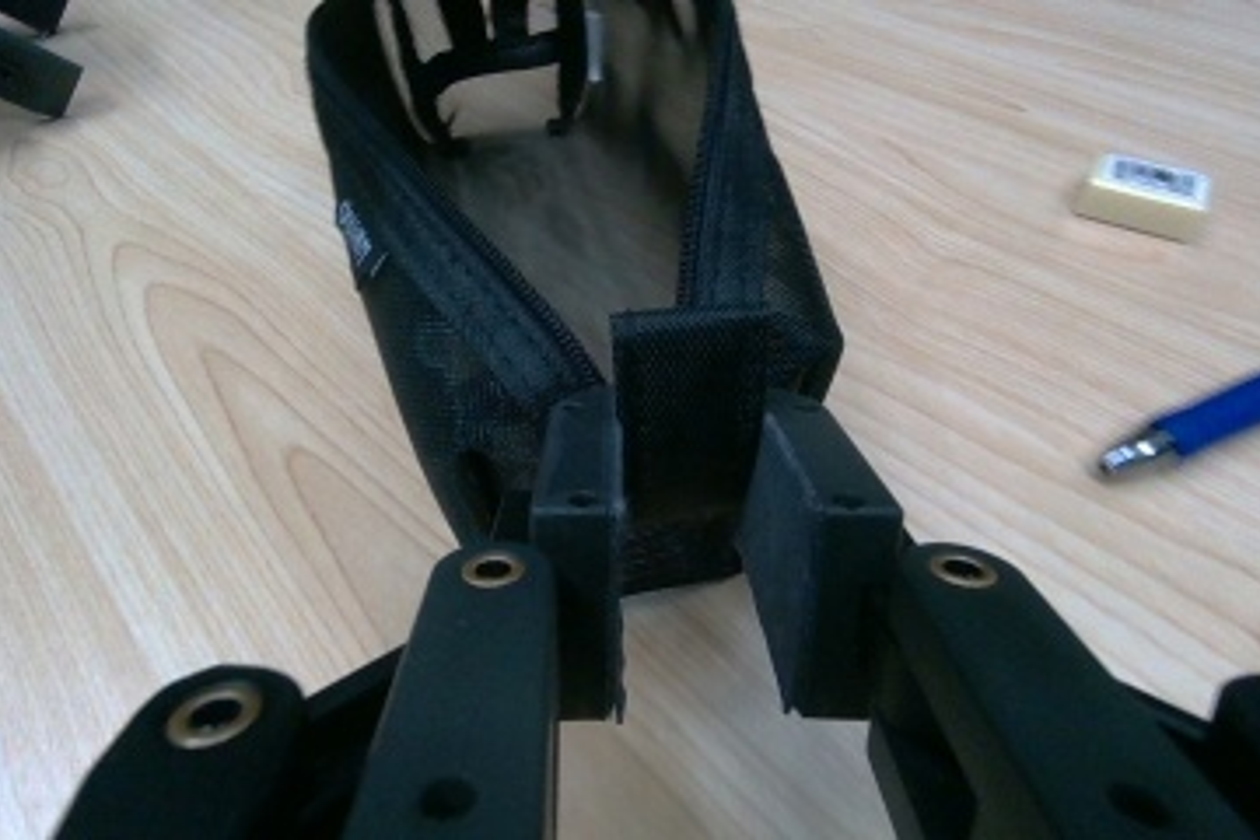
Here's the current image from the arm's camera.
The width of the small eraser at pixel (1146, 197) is 0.02m.
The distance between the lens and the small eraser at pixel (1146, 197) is 0.23m.
